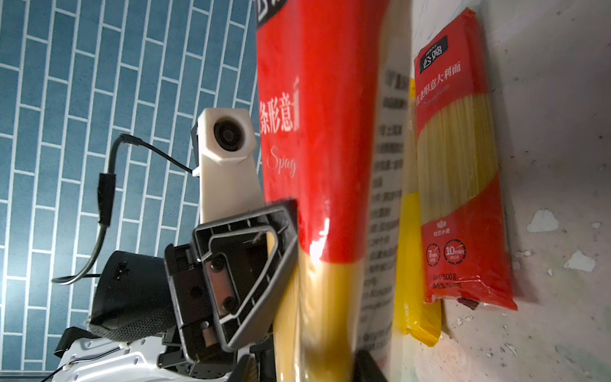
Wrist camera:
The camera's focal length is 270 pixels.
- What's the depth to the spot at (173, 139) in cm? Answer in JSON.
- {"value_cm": 61.6}
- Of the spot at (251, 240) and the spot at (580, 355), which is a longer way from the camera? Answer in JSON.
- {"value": "spot at (580, 355)"}
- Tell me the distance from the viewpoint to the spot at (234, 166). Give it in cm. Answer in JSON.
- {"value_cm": 17.3}
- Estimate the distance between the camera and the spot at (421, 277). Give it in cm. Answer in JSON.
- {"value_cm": 29.1}
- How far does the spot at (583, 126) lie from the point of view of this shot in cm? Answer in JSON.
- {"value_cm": 20.4}
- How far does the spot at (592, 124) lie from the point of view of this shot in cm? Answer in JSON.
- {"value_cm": 19.9}
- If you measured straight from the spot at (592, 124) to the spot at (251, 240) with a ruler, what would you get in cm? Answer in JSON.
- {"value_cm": 24.8}
